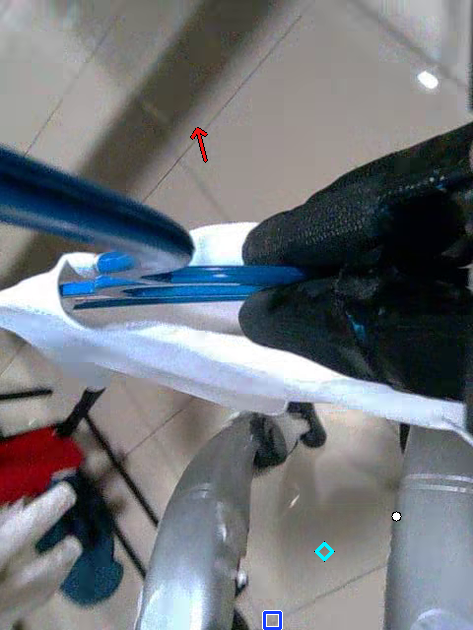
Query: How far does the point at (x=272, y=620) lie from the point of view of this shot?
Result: Maybe 103.7 centimetres.
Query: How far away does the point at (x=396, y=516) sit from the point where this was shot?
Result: Maybe 35.8 centimetres.
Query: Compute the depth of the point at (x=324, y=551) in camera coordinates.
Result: Looks like 95.5 centimetres.
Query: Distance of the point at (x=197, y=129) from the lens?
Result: Looks like 107.5 centimetres.
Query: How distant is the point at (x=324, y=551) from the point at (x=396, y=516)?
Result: roughly 71.8 centimetres
